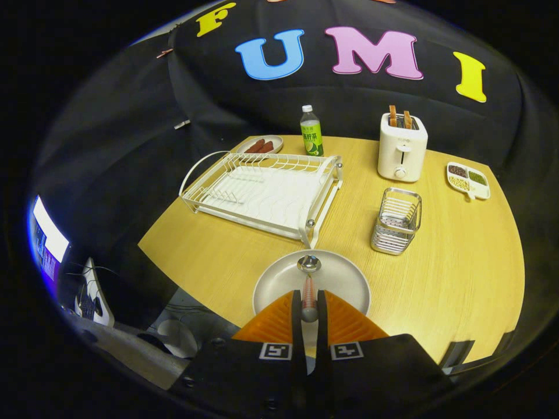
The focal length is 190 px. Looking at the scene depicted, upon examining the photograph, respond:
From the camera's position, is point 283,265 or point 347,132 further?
point 347,132

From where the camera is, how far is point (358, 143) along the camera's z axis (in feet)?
2.097

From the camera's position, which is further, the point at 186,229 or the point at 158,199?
the point at 158,199

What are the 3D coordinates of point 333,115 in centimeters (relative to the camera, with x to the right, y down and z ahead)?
(21.1, -46.7, 70.1)

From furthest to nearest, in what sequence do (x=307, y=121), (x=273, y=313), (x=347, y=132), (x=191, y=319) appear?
1. (x=191, y=319)
2. (x=347, y=132)
3. (x=307, y=121)
4. (x=273, y=313)

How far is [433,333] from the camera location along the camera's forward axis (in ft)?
0.527

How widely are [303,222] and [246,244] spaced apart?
0.608 feet

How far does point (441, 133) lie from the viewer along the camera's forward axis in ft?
1.671

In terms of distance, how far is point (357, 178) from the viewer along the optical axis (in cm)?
49.3

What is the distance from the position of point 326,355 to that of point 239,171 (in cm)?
66.3

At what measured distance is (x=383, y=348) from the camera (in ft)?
0.163

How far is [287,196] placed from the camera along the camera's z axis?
0.493m

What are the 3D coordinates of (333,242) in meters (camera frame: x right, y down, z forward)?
(0.106, 0.077, 0.363)

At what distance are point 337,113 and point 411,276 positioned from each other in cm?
74.4

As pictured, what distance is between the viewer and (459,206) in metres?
0.317

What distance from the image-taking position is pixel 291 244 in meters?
0.393

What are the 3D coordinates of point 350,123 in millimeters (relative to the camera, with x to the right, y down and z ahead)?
(286, -429, 694)

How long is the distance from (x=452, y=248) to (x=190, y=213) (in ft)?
2.398

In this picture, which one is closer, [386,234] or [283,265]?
[386,234]

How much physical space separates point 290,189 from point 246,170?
22.6 cm

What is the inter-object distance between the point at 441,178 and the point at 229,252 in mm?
627

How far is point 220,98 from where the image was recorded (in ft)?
2.750

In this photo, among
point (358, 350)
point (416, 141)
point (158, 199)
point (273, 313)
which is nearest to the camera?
point (358, 350)
